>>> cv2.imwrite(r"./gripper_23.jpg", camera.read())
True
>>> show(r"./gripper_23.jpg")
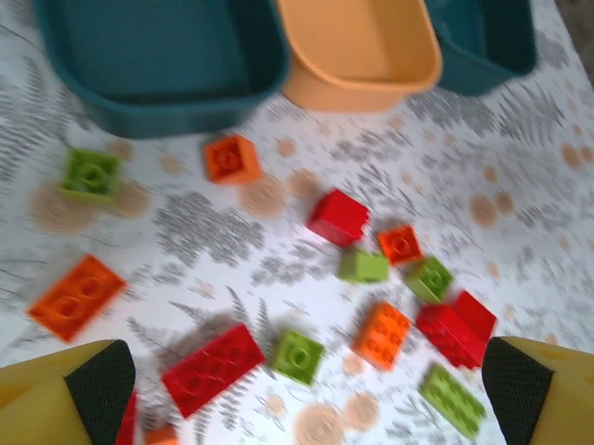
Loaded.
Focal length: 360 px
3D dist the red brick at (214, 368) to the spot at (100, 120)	18.8 cm.
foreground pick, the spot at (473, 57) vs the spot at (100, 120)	The spot at (100, 120).
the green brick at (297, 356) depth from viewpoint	26.7 cm.
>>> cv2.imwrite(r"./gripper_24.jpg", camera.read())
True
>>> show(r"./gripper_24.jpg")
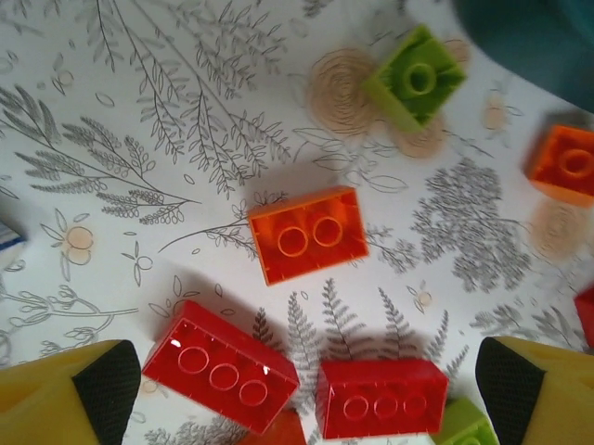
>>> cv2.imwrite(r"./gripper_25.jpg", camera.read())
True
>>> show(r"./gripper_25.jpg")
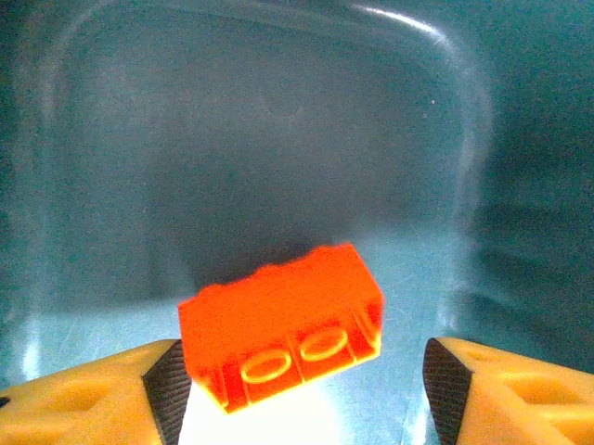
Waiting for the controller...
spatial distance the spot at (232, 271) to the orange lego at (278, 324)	3.1 cm.
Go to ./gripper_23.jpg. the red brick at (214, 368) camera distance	24.3 cm.
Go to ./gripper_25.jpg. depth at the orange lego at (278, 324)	8.6 cm.
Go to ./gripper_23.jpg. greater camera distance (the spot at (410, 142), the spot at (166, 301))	The spot at (410, 142).
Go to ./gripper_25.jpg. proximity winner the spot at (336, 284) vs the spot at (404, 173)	The spot at (336, 284).
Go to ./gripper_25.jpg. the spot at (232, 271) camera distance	11.1 cm.
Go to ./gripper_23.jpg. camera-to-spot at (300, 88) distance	31.6 cm.
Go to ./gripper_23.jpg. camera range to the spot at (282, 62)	27.9 cm.
